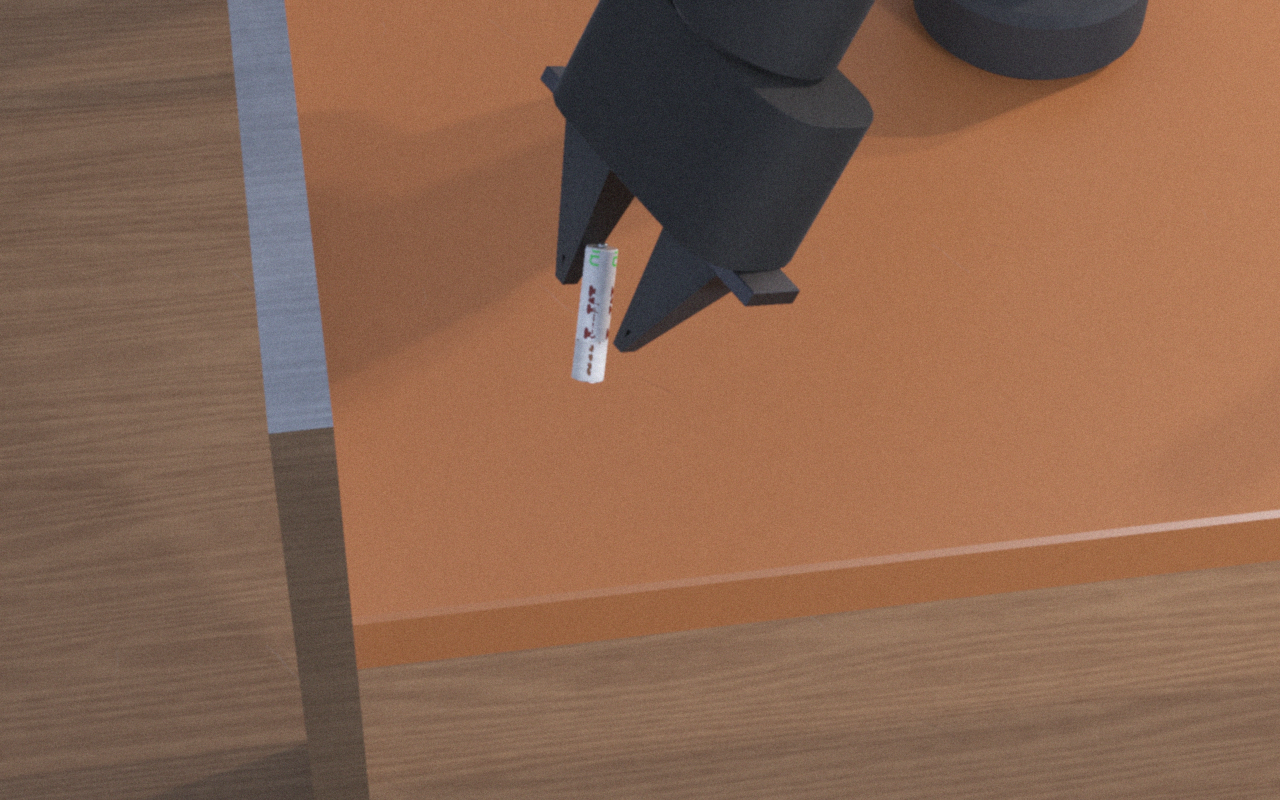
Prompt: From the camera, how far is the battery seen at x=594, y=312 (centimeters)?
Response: Around 87.6 cm

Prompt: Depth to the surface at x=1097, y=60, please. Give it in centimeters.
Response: Around 111.1 cm

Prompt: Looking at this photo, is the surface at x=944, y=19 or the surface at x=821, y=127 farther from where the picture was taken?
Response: The surface at x=944, y=19

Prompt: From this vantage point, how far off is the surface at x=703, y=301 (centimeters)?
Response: Around 84.9 cm

